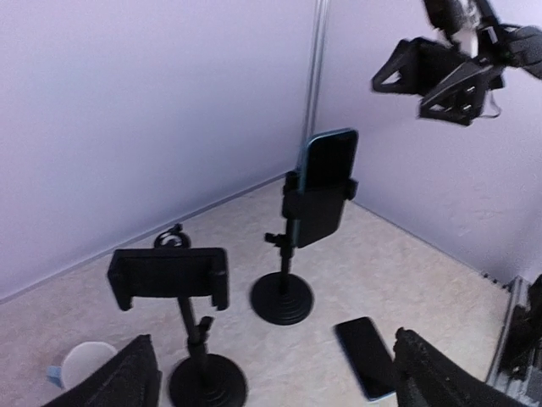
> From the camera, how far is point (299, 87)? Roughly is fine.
about 81 cm
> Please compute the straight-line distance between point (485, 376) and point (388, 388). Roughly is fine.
about 20 cm
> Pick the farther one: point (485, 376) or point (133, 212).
point (133, 212)
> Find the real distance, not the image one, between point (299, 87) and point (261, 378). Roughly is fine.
about 73 cm
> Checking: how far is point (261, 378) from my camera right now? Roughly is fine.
about 39 cm
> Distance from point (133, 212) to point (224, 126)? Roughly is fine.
about 29 cm
